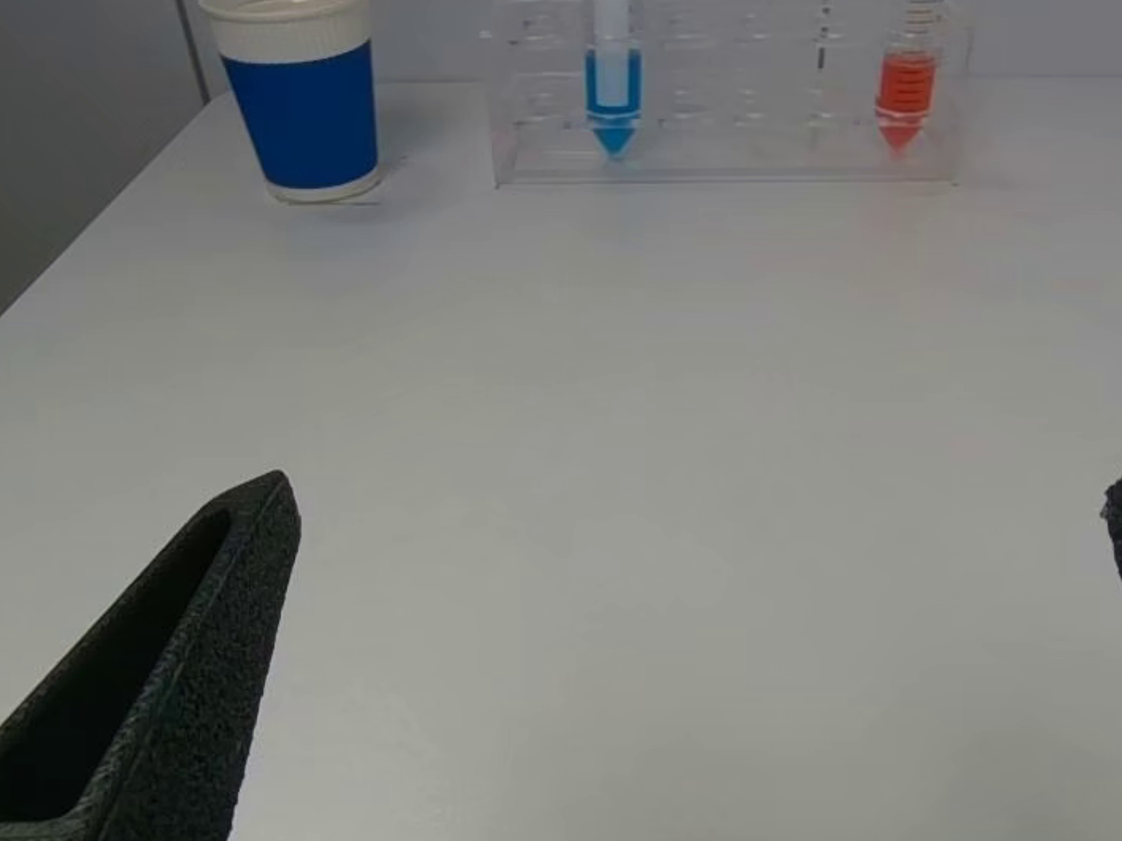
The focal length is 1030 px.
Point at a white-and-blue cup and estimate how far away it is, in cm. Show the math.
Position in the image: (288, 19)
Edge pixels: (233, 91), (374, 82)
Apparent size = sqrt((374 - 233)**2 + (91 - 82)**2) = 141 px
True size ~ 6.6 cm
Depth = focal length * true size / apparent size = 1030 * 6.6 / 141 = 48.2 cm
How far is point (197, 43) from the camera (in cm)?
67.7
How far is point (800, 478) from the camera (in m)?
0.339
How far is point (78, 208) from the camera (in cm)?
76.9
